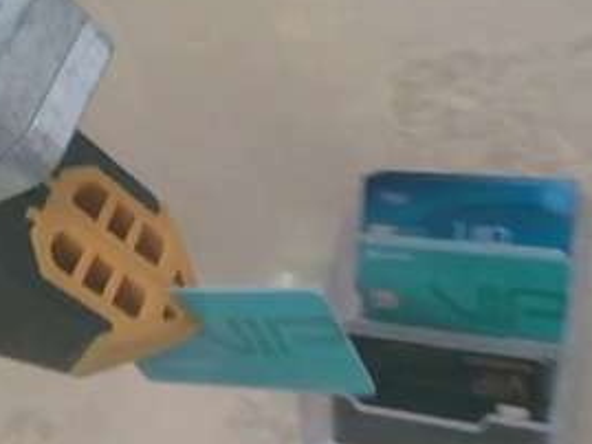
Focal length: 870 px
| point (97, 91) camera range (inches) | 25.3 |
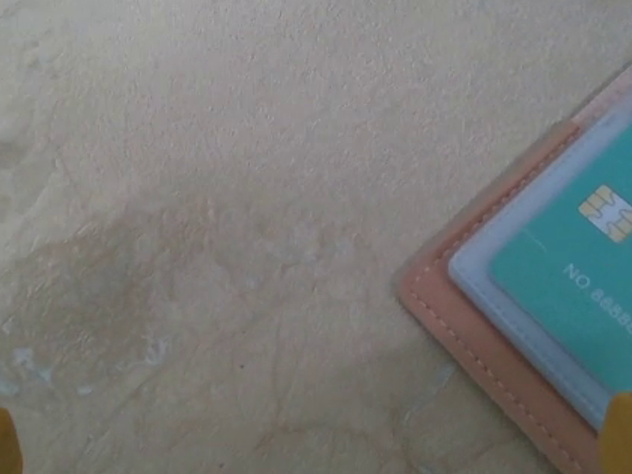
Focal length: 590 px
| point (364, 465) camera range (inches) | 5.3 |
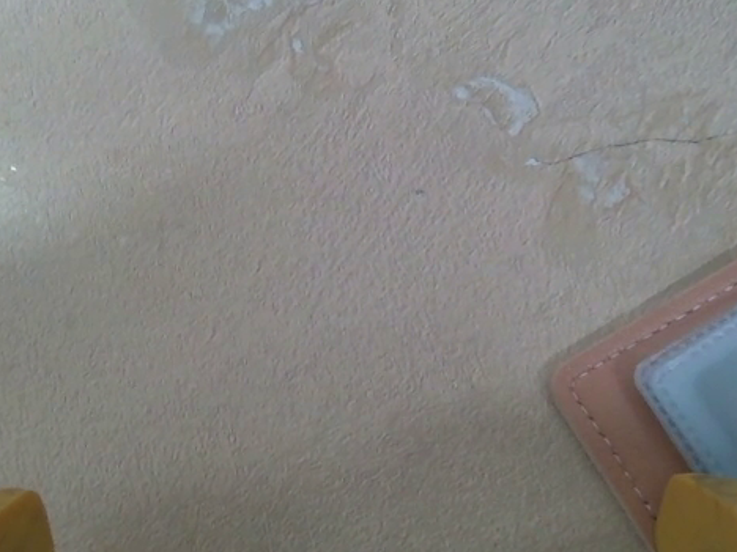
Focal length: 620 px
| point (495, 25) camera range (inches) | 4.6 |
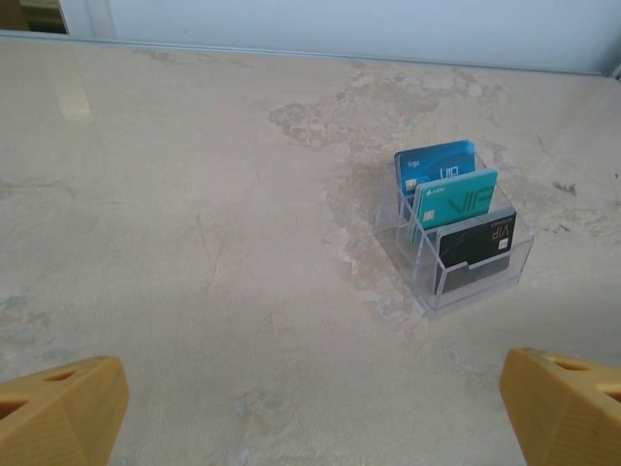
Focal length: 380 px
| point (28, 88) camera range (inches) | 15.9 |
